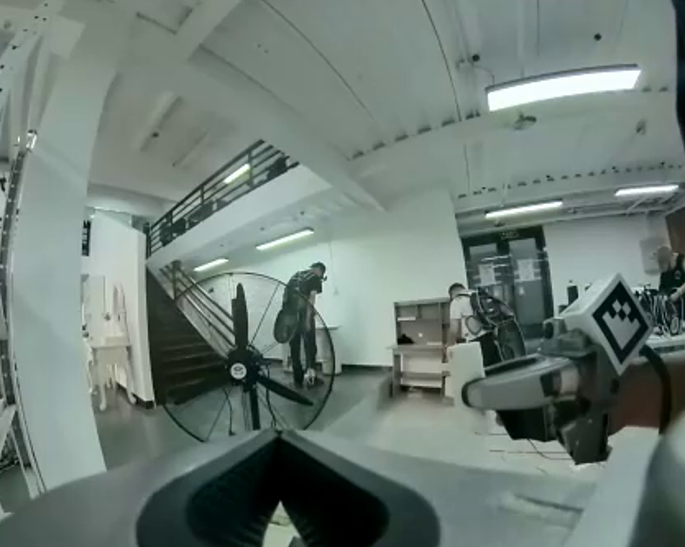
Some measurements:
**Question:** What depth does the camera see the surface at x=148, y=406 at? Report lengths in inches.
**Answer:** around 73.8 in

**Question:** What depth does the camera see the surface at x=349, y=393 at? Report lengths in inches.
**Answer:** around 107.0 in

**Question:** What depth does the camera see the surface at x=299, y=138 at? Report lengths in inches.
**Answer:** around 74.2 in

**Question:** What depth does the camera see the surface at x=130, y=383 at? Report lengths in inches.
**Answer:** around 77.7 in

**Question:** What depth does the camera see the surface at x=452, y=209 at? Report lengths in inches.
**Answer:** around 135.6 in

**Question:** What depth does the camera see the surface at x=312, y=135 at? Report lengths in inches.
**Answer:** around 81.6 in

